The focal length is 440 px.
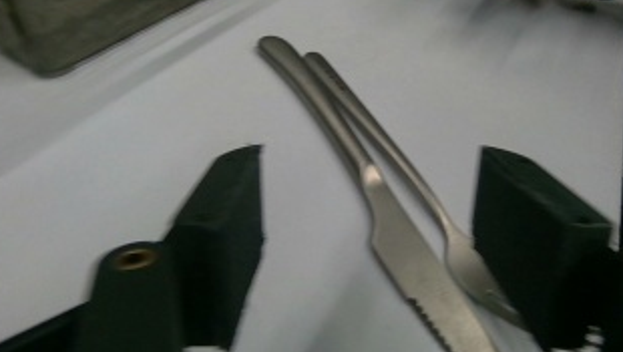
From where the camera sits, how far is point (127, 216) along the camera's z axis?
0.557ft

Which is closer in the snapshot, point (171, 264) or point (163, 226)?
point (171, 264)

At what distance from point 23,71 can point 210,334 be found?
19.6cm

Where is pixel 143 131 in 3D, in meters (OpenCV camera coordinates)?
(-0.075, -0.020, 0.197)

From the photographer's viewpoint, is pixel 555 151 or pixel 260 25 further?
pixel 260 25

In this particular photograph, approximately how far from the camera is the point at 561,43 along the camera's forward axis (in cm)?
30.2

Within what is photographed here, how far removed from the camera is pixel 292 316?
0.153m

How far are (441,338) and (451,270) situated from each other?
0.090 feet

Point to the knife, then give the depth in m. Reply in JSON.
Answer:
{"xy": [408, 250], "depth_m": 0.172}

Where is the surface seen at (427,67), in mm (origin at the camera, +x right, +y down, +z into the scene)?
(71, -66, 260)

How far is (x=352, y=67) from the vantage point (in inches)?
9.82

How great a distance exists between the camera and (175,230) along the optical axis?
0.239 feet

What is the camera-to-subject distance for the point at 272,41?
24.5cm

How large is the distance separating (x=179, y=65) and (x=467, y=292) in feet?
0.579

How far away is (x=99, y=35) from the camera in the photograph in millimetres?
218

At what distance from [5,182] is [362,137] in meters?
0.150

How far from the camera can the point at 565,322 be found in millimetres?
72

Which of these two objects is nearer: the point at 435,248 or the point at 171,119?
the point at 435,248
